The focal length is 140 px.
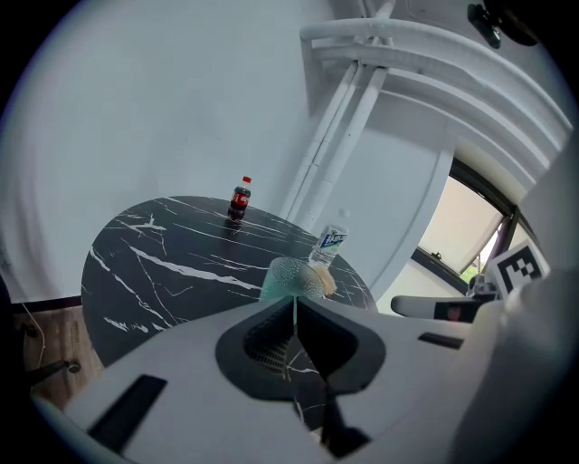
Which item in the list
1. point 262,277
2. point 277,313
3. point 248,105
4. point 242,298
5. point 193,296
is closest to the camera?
point 277,313

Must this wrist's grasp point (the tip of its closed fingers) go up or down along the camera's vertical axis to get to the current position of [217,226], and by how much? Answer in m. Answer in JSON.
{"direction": "up", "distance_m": 0.066}

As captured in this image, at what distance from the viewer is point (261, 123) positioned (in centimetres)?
71.9

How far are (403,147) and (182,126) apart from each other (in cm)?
125.3

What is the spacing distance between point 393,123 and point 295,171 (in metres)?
0.864

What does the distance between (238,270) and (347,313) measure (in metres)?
0.242

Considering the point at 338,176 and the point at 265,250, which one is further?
the point at 338,176

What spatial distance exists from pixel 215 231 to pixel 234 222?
4.56 inches

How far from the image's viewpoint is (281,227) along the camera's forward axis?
0.644 metres

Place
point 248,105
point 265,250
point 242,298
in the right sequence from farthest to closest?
point 248,105
point 265,250
point 242,298

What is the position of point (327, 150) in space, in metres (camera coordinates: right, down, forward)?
(0.219, -0.481, 0.743)

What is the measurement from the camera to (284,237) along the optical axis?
0.536 m

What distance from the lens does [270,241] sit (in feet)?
1.497

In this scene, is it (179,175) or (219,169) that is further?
(219,169)

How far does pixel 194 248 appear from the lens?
0.258m

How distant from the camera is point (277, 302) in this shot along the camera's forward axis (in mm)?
96

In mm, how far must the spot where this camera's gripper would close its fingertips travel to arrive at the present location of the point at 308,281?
75

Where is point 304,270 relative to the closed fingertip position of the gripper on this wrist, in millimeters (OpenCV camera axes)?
(12, 6, 86)

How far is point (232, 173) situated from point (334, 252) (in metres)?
0.747

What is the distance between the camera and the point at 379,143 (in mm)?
733

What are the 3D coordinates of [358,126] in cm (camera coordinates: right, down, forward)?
(39.3, -60.2, 62.9)

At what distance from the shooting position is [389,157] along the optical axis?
71.2cm

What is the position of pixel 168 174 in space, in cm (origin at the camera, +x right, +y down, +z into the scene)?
(-58.3, -26.7, 49.6)

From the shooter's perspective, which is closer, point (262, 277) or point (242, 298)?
point (242, 298)

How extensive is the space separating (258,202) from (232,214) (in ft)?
2.002

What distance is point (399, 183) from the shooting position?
70.1cm

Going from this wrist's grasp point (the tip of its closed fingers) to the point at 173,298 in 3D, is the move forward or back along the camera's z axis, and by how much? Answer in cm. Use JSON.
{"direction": "forward", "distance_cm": 3.6}
